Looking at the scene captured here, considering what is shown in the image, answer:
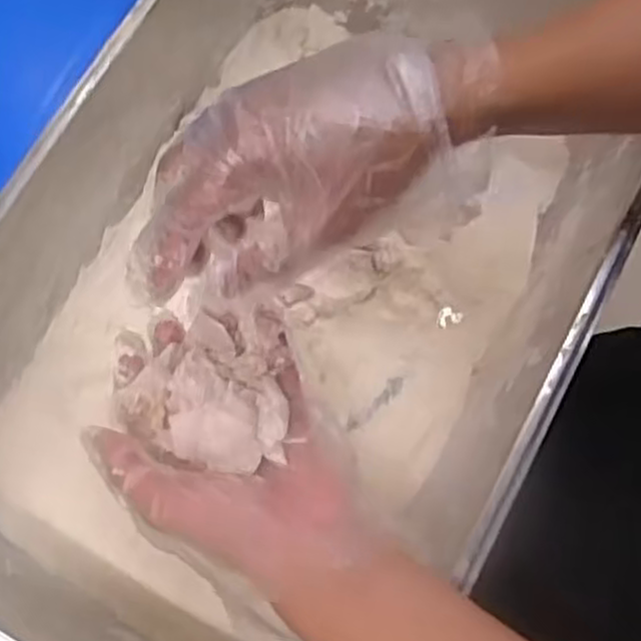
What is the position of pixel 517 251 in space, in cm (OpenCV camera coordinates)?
(14.0, -5.0, 59.7)

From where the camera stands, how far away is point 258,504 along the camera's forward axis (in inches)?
14.12

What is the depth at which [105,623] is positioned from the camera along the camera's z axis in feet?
1.56

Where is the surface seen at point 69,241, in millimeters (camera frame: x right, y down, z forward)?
(-175, -54, 521)

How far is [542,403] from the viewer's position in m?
0.42

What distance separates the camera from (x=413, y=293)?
58.3cm

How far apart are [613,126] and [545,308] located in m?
0.13

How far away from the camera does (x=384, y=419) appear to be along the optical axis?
568mm

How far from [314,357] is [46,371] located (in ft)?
0.63

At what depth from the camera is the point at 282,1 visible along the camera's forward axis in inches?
24.50

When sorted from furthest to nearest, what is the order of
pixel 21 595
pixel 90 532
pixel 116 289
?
pixel 116 289, pixel 90 532, pixel 21 595

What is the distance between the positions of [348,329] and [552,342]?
0.16 meters

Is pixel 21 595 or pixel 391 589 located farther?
pixel 21 595

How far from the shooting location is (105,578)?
20.18 inches

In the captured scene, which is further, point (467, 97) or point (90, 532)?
point (90, 532)

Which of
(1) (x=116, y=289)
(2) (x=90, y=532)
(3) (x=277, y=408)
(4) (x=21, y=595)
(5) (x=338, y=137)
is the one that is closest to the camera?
(5) (x=338, y=137)

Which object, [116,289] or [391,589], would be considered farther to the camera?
[116,289]

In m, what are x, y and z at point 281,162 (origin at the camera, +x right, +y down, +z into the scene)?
(-0.018, -0.066, 0.330)

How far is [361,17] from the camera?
2.049ft

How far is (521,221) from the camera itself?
602 millimetres

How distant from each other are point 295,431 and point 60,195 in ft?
0.76

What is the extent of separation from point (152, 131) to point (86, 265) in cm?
11.0

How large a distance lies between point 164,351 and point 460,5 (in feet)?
1.15
